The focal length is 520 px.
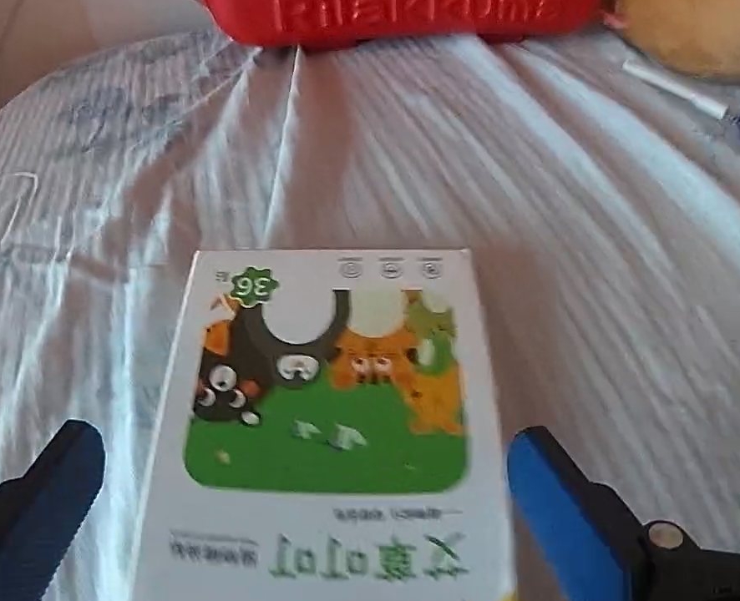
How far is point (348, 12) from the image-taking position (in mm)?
298

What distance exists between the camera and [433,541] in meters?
0.12

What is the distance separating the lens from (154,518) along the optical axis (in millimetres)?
125

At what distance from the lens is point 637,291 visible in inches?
7.51

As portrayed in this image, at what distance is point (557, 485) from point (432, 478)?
4.7cm

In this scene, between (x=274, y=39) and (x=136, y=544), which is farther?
(x=274, y=39)

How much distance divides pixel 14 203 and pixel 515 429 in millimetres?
262

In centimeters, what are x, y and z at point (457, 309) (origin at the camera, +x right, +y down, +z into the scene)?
(2.9, 0.3, 16.8)

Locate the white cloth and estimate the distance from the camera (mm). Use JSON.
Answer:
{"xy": [595, 236], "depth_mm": 209}

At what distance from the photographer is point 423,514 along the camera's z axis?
126 millimetres

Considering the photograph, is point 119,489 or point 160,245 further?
point 160,245

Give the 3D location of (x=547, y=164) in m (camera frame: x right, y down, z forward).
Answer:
(0.089, -0.066, 0.240)

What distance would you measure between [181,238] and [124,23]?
0.33 meters

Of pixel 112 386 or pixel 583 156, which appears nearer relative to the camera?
pixel 112 386

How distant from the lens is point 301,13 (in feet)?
0.96

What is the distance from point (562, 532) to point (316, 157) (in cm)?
19.9

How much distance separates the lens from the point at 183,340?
0.16m

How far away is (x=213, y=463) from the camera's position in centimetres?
13.5

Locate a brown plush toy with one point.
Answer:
[729, 2]
